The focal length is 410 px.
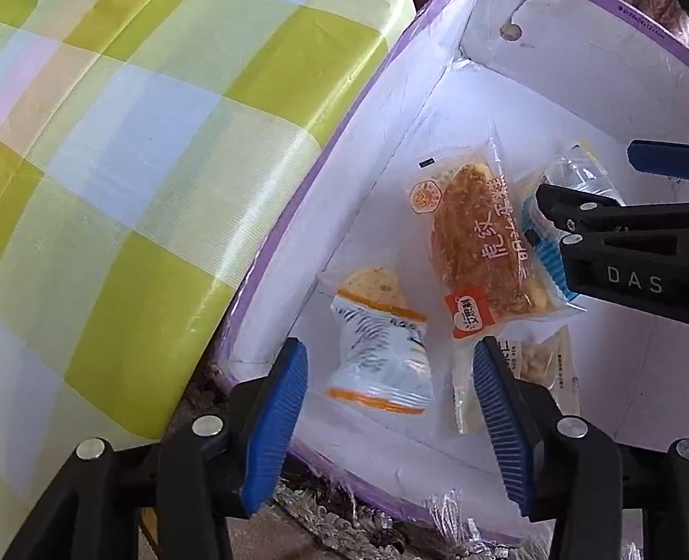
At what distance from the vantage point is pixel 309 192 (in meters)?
0.156

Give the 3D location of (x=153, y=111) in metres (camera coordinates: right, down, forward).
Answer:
(-0.074, -0.061, 0.133)

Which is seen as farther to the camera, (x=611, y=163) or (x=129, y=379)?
(x=611, y=163)

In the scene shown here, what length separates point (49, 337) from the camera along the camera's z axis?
0.115 metres

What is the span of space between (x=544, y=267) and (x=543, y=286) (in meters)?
0.011

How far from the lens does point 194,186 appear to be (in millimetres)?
127

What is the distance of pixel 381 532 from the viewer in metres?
0.115

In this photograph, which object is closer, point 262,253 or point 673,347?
point 262,253

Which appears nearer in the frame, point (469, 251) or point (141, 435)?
point (141, 435)

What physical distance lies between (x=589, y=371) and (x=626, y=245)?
0.164 m

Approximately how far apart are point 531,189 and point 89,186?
219mm

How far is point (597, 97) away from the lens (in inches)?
10.40

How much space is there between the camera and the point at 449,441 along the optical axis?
23.6 cm

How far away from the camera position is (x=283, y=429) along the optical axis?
0.094m

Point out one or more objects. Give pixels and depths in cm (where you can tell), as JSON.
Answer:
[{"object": "yellow check cloth", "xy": [77, 103], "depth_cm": 13.5}, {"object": "orange-and-white snack bag", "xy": [379, 344]}]

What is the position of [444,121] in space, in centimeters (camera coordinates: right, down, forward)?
(7.4, -12.0, 28.8)

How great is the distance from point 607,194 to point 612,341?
11.0cm

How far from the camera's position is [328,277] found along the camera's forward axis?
0.252 meters
